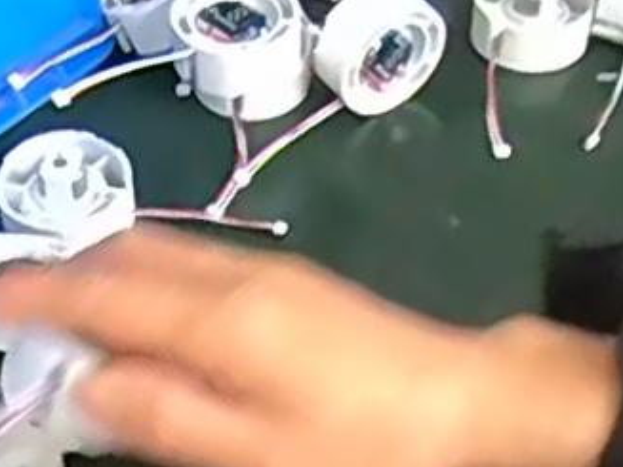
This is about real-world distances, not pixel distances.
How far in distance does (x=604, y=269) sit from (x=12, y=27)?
276 mm

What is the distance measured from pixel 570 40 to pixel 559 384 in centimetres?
26.6

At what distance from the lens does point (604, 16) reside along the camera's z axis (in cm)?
54.5

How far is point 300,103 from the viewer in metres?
0.529

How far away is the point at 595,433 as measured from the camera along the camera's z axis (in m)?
0.321

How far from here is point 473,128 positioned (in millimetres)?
532

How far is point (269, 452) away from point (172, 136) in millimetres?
247

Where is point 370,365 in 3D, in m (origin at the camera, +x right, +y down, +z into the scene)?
(0.016, 0.036, 0.322)

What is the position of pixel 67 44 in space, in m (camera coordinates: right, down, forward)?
(-0.111, -0.086, 0.530)

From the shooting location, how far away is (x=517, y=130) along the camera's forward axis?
1.730 ft

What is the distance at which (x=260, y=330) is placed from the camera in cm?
32.0

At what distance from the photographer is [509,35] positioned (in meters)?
0.544

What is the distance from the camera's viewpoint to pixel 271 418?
313mm

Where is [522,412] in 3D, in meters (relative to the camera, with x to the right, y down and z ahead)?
(0.058, 0.049, 0.321)

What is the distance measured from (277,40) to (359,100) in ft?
0.155

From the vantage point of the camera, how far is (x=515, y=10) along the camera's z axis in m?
0.546

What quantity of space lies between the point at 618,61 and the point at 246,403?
1.016 ft
